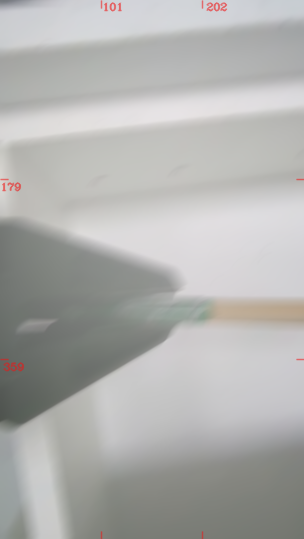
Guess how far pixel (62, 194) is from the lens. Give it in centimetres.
26.1 centimeters from the camera.

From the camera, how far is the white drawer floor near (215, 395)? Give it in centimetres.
Roughly 30.0 centimeters from the viewpoint.

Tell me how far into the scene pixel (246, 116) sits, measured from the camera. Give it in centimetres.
Depth: 18.5 centimeters.

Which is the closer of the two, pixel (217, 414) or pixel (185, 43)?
Pixel (185, 43) sits closer.

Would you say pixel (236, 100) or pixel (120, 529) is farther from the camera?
My answer is pixel (120, 529).

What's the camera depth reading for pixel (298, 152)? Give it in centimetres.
Roughly 25.2 centimeters.

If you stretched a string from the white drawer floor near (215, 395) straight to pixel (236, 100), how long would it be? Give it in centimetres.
25.2 centimeters or so.

